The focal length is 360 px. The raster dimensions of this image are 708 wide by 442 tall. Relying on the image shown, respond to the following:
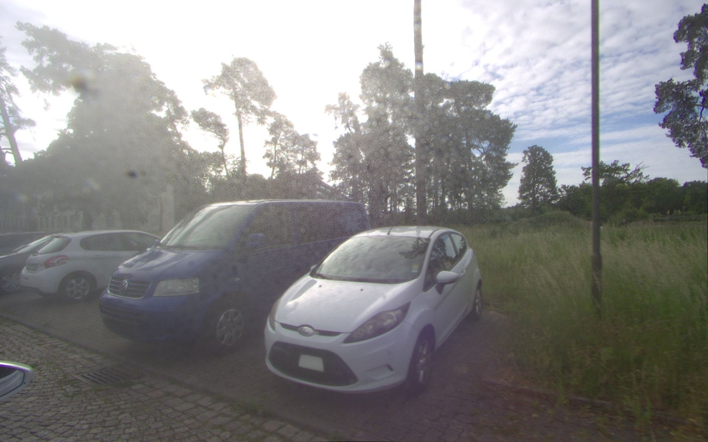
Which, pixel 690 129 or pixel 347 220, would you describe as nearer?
pixel 347 220

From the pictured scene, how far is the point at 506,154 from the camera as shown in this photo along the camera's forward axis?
45.4 meters

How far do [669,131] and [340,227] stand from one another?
146 feet

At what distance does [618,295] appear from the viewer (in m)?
4.06

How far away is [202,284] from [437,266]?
2876 mm

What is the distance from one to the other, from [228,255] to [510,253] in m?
9.26

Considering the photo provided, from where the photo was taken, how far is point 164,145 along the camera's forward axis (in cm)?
2860

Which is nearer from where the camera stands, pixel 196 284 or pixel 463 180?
pixel 196 284

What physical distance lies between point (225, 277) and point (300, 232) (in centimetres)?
155

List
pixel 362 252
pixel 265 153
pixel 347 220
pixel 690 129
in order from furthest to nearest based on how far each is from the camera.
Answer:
pixel 265 153 > pixel 690 129 > pixel 347 220 > pixel 362 252

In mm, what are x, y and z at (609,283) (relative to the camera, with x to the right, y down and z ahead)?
(3042, 634, 4319)

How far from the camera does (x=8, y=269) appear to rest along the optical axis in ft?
29.6

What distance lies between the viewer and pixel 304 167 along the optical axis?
61949mm

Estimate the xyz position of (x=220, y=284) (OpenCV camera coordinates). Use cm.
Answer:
(-161, 66, 437)

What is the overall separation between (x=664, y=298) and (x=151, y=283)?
17.3ft

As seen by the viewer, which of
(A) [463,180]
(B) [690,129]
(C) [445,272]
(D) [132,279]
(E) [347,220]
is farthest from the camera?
(A) [463,180]

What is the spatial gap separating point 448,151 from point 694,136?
921 inches

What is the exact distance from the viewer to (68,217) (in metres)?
70.3

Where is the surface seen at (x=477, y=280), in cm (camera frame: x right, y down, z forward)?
(180, 74, 529)

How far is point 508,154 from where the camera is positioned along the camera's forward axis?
1797 inches

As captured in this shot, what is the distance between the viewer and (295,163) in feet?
225

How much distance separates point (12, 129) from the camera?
3266 centimetres
